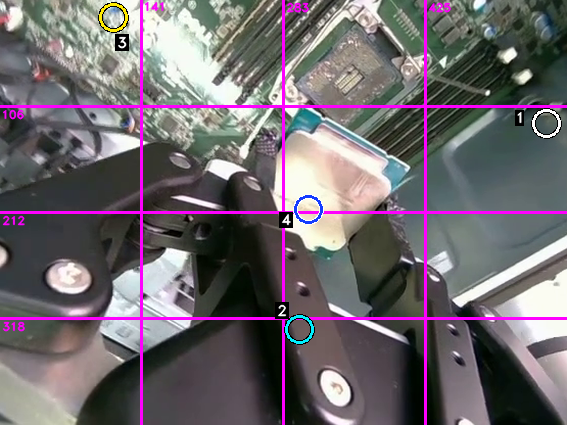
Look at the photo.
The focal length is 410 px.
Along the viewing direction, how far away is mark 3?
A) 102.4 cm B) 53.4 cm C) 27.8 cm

C) 27.8 cm

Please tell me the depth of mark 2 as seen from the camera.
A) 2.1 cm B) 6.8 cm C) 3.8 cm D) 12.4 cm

B) 6.8 cm

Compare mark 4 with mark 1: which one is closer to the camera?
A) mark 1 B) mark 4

B) mark 4

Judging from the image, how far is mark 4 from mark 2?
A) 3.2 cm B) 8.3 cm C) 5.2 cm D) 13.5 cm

B) 8.3 cm

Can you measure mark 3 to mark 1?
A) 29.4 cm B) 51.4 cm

A) 29.4 cm

